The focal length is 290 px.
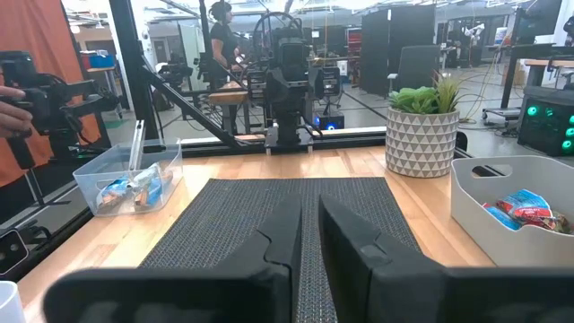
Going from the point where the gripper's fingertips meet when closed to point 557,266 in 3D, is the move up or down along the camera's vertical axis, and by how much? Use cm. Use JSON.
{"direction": "down", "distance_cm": 7.8}

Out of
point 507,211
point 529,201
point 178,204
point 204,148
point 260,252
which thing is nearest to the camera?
point 260,252

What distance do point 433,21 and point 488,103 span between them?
140.9cm

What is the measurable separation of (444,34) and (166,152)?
4.64 meters

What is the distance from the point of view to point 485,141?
330.6cm

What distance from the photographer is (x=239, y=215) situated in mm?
475

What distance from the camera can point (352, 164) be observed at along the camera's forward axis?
0.66 metres

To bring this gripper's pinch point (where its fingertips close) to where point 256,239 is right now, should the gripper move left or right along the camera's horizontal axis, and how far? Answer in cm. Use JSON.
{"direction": "left", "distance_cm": 1.8}

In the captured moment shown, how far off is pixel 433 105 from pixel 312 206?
0.976ft

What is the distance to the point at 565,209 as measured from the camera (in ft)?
1.25

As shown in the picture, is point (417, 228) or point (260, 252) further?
point (417, 228)

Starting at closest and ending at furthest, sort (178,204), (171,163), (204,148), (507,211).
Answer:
(507,211), (178,204), (171,163), (204,148)

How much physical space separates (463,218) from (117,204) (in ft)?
1.75

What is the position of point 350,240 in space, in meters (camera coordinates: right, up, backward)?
(0.016, -0.019, -0.071)

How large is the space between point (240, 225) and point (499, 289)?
432 millimetres

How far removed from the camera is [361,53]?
4.29 metres

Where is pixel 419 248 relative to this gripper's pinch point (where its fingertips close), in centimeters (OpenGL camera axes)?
(16.2, -9.5, -26.2)

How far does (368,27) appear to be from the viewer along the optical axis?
4.16 m

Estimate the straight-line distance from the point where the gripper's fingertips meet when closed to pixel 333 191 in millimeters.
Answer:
437

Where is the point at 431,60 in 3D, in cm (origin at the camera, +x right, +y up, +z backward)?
(174.7, 118.9, -344.1)

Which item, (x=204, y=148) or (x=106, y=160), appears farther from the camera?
(x=204, y=148)

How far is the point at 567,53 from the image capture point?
316.0 cm

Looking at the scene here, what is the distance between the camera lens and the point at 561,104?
2.70 meters

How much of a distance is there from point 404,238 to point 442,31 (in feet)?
15.35

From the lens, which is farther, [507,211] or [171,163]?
[171,163]

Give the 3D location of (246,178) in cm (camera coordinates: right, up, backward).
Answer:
(-8.3, -3.7, -62.2)

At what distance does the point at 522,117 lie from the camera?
315.1cm
